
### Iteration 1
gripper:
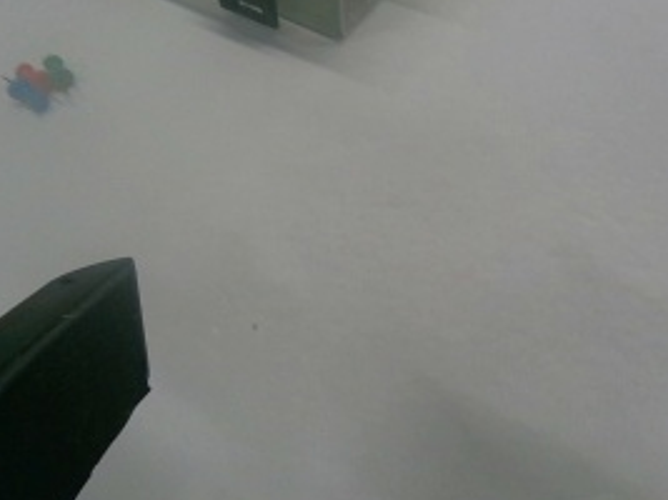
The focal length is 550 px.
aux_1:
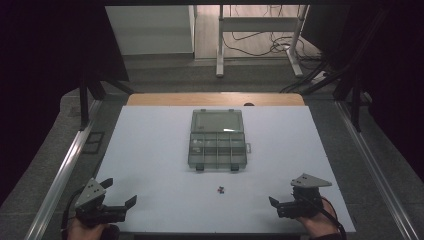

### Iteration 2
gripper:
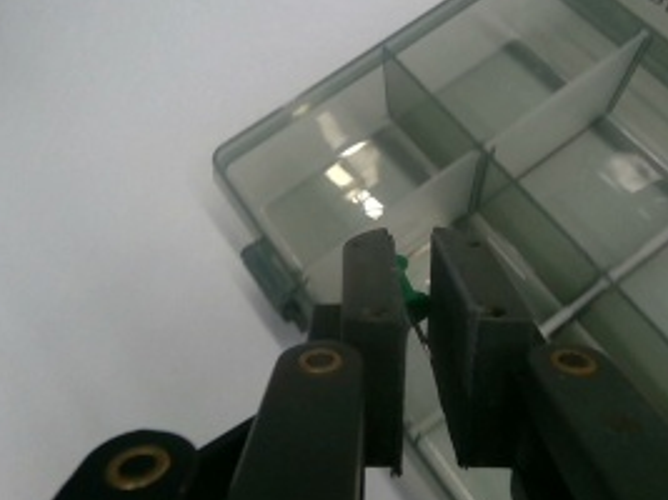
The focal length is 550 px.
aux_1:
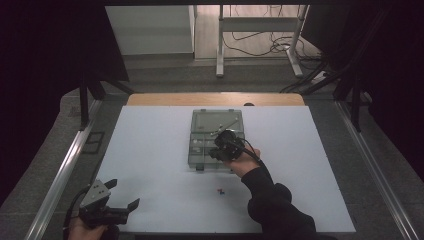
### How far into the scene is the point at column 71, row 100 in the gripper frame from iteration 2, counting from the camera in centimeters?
23.0 cm.

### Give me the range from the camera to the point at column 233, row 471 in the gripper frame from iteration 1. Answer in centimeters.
14.1 cm.

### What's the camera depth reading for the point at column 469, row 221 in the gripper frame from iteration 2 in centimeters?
18.4 cm.

